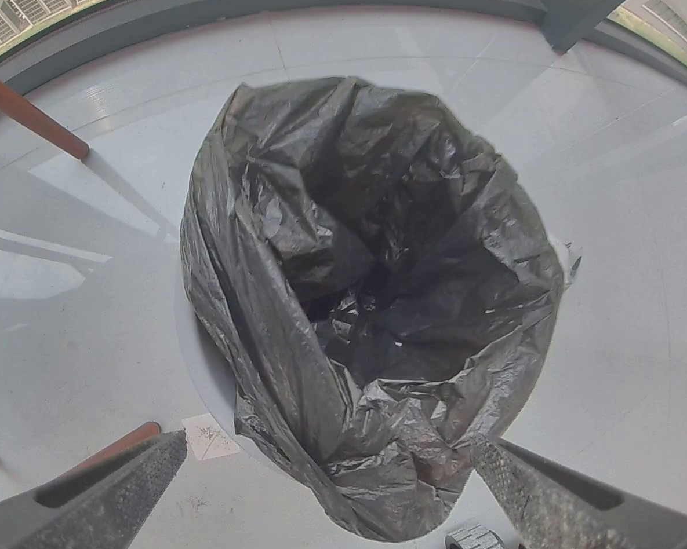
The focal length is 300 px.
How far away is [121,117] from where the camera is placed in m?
0.348

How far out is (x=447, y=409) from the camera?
0.484 ft

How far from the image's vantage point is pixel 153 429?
1.028 feet

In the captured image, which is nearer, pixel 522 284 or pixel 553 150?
pixel 522 284

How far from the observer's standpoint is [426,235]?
0.206 metres

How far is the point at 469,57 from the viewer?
47.6 centimetres

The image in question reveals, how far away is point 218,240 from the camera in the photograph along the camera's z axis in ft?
0.379

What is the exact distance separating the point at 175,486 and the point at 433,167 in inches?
19.31

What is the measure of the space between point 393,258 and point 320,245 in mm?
100

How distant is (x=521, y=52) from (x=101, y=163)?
0.809m

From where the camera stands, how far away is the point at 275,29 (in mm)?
407

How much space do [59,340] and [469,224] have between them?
50.1cm

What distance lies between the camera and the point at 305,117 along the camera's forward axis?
14.1cm

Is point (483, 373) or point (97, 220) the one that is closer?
point (483, 373)

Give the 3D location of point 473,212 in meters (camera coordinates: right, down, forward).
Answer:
(0.079, -0.038, 0.176)

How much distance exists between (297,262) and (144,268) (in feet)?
0.994

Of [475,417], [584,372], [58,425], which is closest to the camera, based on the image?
[475,417]

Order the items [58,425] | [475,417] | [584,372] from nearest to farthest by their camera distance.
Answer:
1. [475,417]
2. [58,425]
3. [584,372]

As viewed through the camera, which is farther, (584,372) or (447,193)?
(584,372)

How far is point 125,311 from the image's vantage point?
330 millimetres

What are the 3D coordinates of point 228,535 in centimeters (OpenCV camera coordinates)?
(-16.0, 37.9, 32.3)

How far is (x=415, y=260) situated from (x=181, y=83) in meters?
0.429

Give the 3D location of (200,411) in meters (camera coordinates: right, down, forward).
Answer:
(-0.183, 0.177, 0.339)
